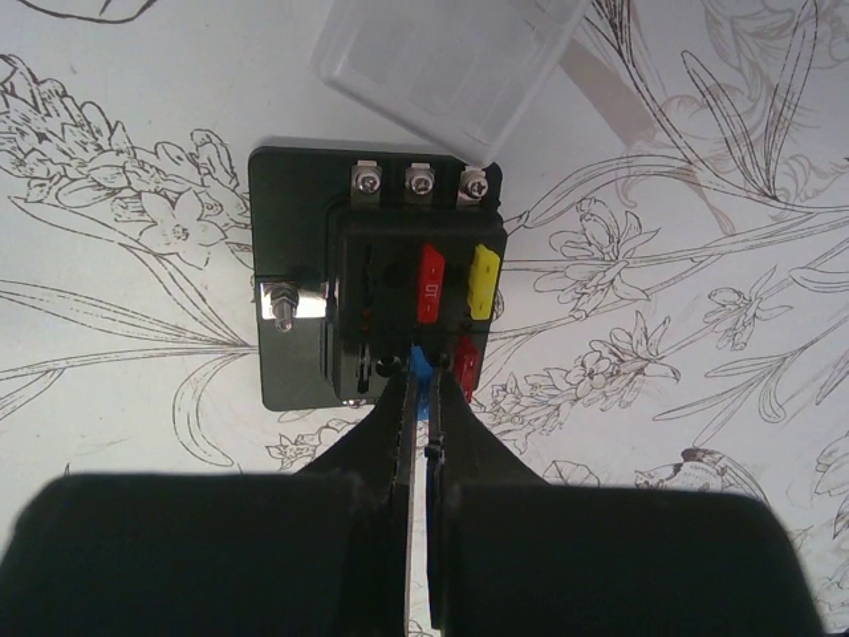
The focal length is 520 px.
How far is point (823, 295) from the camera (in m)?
0.220
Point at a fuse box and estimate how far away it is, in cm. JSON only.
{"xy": [299, 339], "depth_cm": 16.3}
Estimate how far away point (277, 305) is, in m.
0.150
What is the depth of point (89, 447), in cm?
16.8
